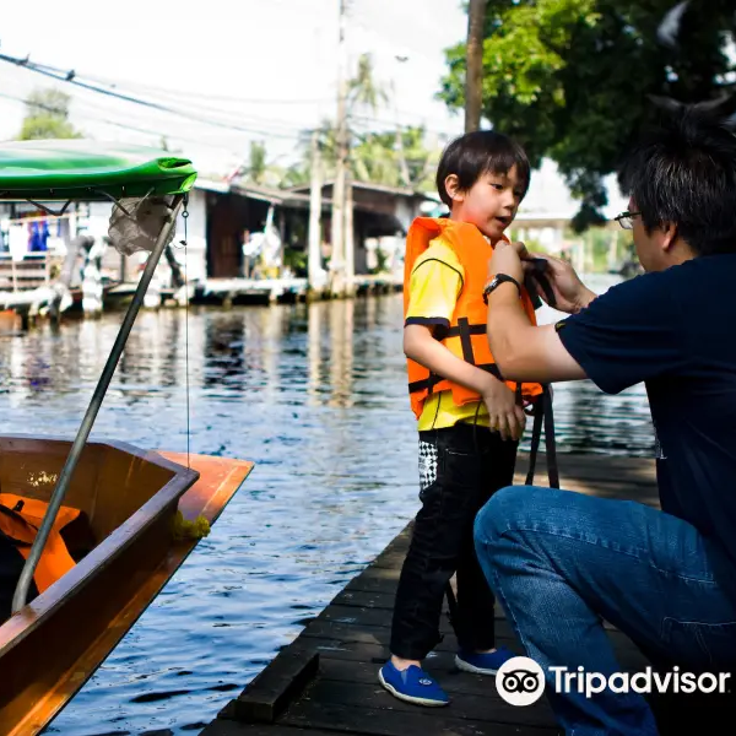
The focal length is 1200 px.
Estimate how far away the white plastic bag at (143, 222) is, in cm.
488.7
